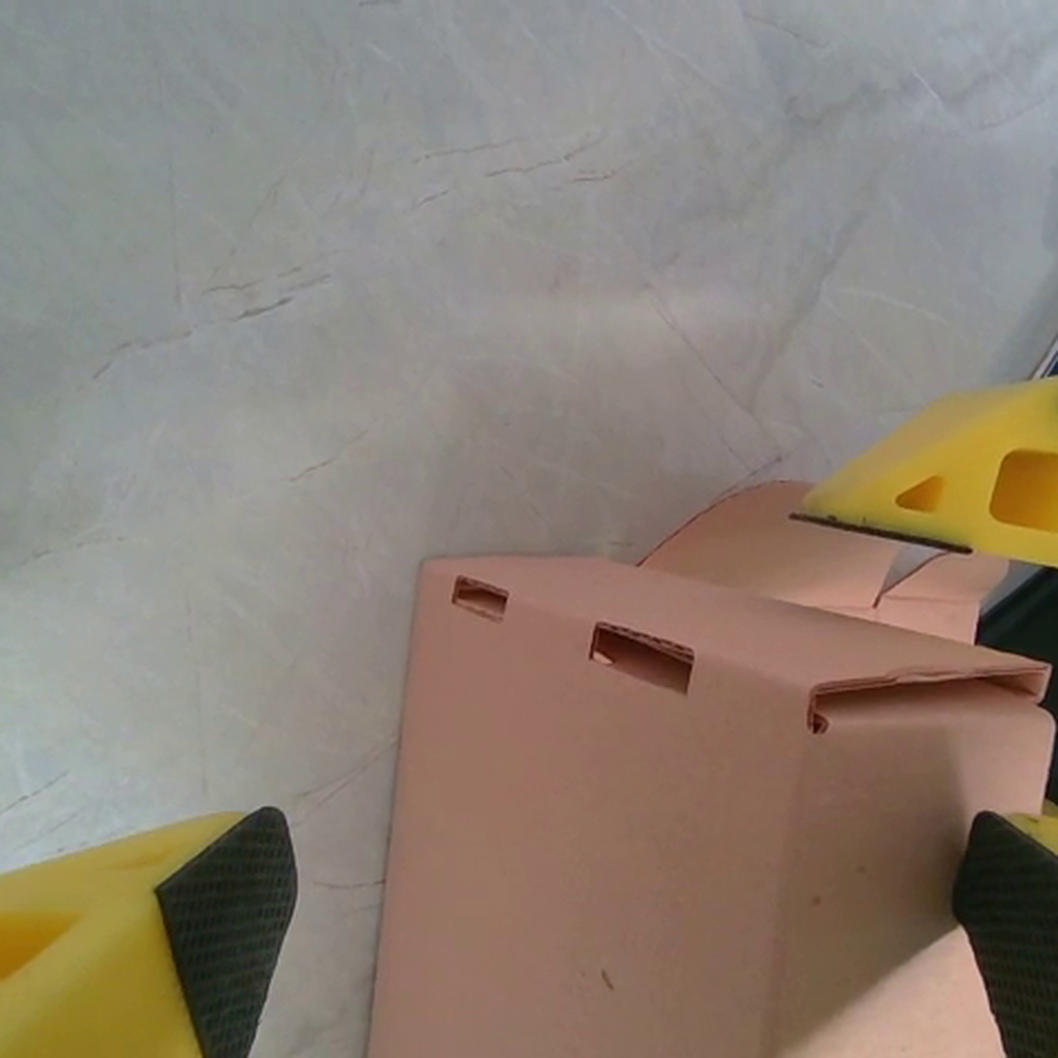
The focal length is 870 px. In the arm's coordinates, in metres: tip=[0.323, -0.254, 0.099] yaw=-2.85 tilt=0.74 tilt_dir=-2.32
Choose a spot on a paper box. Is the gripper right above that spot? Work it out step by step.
Paper box: at (686, 799)
Where the gripper would land: (341, 691)
Error right in the image ≈ 0.009 m
Error up in the image ≈ 0.005 m (measured in the arm's xy plane; from this camera angle, the point appears below the landing spot)
Image right, in the arm's axes = (cos(yaw), sin(yaw)) = (cos(-2.85), sin(-2.85)) = (-0.958, -0.287)
Image up, in the arm's axes = (-sin(yaw), cos(yaw)) = (0.287, -0.958)
Move = error right * image right + error up * image up = 0.009 * (-0.958, -0.287) + 0.005 * (0.287, -0.958) = (-0.007, -0.007) m
Target = tip + move = (0.323, -0.254) + (-0.007, -0.007) = (0.316, -0.261) m
Length of the move = sqrt((-0.007)^2 + (-0.007)^2) = 0.010 m
Lined up (within 0.02 m)? 0.010 < 0.02, so yes
